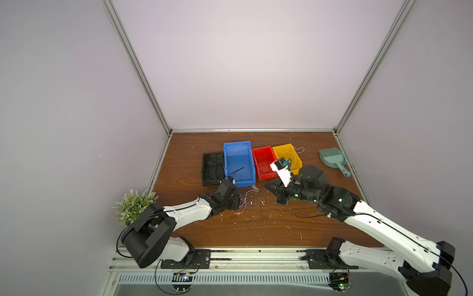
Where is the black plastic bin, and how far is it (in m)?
(213, 164), 1.067 m
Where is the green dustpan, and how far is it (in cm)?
(329, 156), 108.4 cm
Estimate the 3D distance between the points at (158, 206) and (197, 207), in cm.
13.4
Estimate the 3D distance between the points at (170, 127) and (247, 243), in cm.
92.5
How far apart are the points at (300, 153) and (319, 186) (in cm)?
51.5
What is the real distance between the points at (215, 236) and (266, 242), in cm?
23.7
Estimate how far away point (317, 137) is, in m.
1.211
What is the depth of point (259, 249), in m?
0.784
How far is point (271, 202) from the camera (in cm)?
91.1
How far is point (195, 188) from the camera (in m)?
0.970
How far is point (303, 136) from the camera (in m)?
1.216
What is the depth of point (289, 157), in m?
1.082
